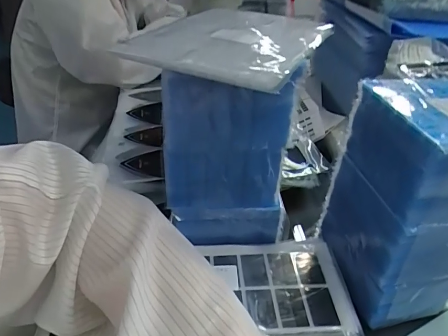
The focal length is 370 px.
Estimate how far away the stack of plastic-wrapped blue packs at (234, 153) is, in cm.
35.9
